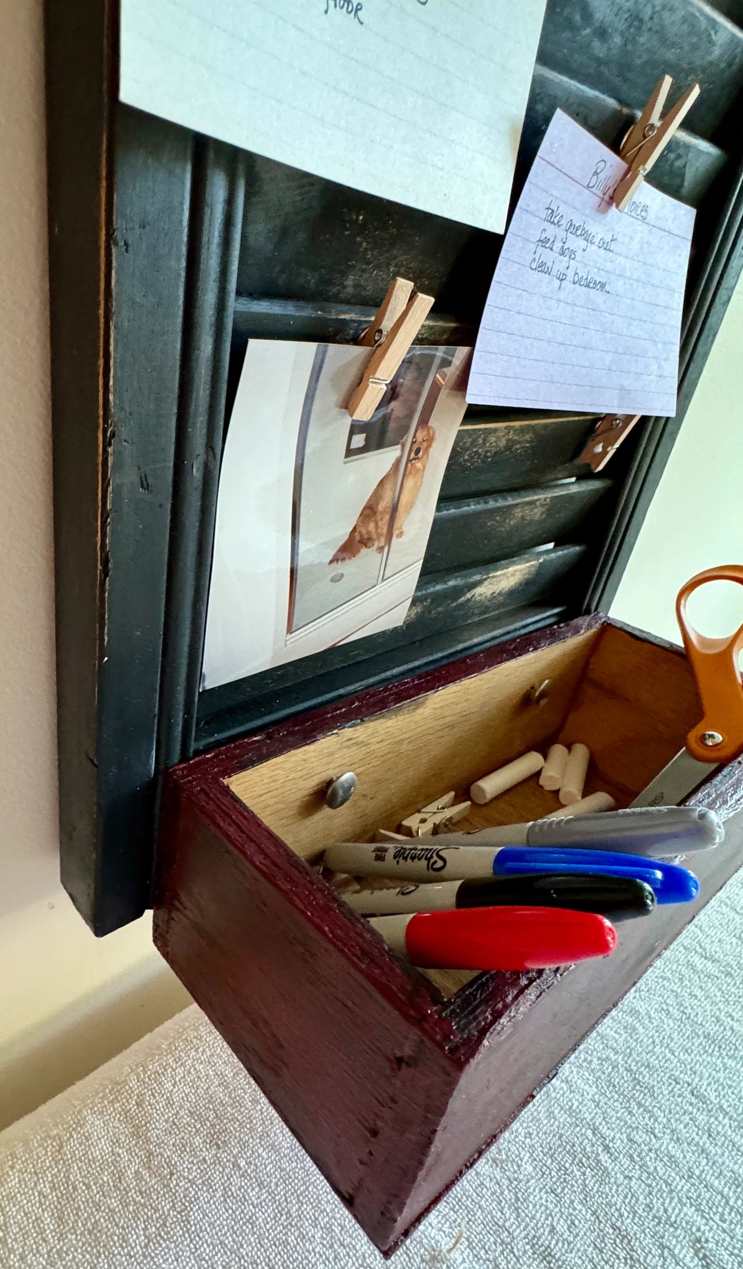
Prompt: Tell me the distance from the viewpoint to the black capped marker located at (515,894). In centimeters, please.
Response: Roughly 32.4 centimetres from the viewpoint.

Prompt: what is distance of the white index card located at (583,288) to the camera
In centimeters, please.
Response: That's 41.1 centimetres.

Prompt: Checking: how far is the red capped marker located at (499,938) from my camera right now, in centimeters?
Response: Roughly 30.0 centimetres.

